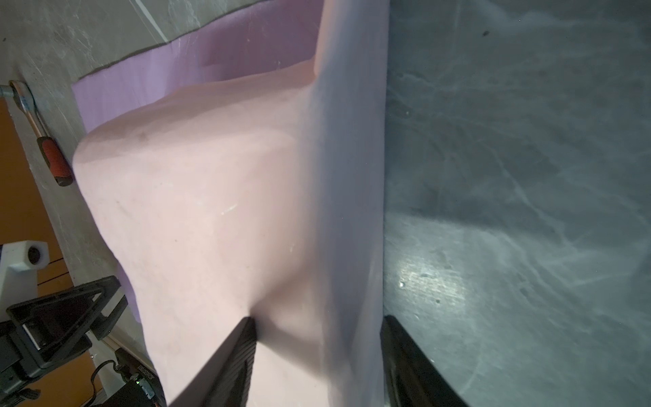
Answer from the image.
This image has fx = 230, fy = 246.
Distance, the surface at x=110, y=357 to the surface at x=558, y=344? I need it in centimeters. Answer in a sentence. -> A straight line from the surface at x=110, y=357 to the surface at x=558, y=344 would be 74.3 cm long.
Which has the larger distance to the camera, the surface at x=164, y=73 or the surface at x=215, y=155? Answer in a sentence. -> Of the surface at x=164, y=73 and the surface at x=215, y=155, the camera is farther from the surface at x=164, y=73.
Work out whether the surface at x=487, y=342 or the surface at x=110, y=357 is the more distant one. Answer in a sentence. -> In this photo, of the surface at x=487, y=342 and the surface at x=110, y=357, the more distant one is the surface at x=110, y=357.
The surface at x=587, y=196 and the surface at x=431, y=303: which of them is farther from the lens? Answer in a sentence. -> Of the pair the surface at x=587, y=196 and the surface at x=431, y=303, the one farther out is the surface at x=431, y=303.
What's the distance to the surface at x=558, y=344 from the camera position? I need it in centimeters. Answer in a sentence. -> Looking through the camera, the surface at x=558, y=344 is about 11.2 cm away.
